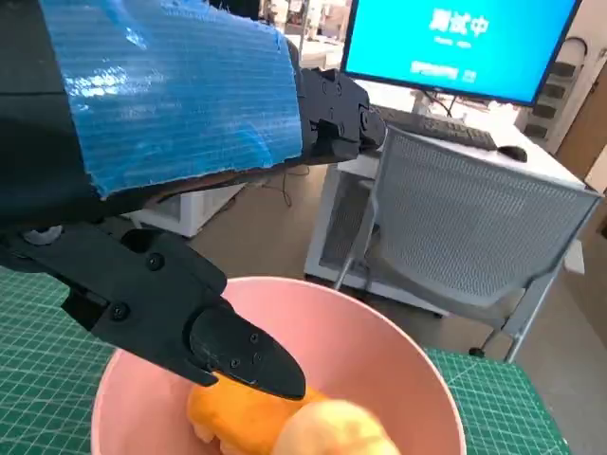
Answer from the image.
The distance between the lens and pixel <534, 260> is 32 inches.
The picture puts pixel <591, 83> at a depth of 150 inches.
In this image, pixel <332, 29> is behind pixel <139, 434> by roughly 111 inches.
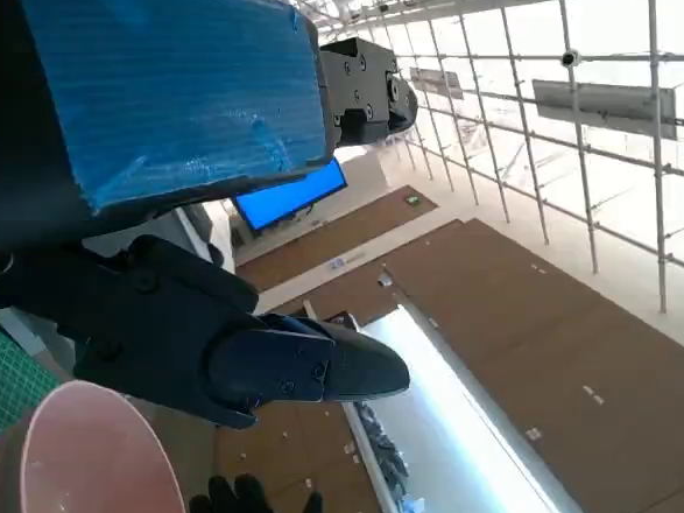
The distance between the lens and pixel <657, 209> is 119 inches.
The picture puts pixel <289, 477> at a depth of 97 inches.
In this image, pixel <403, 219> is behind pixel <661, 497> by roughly 116 inches.
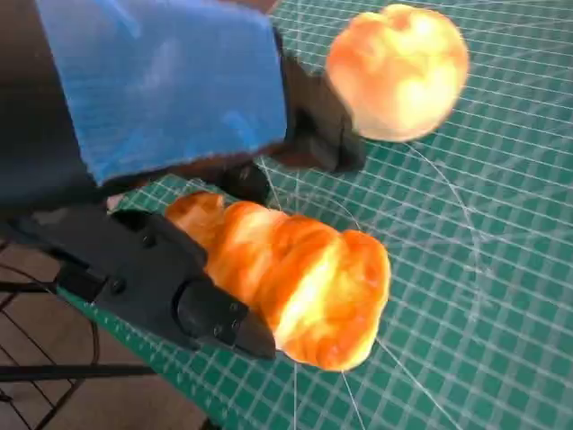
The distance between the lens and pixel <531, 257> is 6 inches.
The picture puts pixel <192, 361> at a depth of 7 inches.
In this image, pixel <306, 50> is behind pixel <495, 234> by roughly 3 inches.
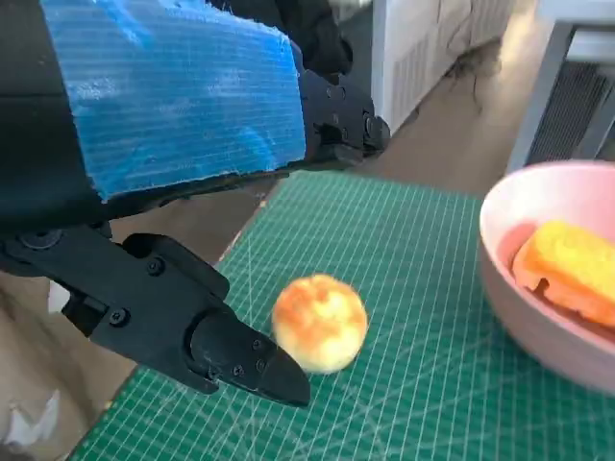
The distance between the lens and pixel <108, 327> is 3 inches.
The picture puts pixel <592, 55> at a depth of 35 inches.
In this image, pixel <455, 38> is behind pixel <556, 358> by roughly 66 inches.
